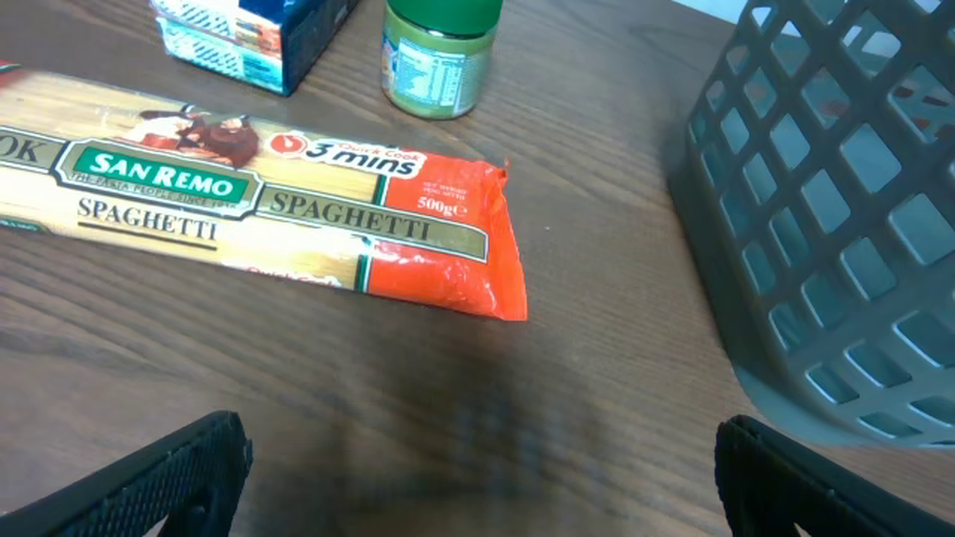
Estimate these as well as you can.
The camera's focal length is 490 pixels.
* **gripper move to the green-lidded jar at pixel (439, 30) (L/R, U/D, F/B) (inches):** 0.9 to the left, then 2.9 up, then 8.7 forward
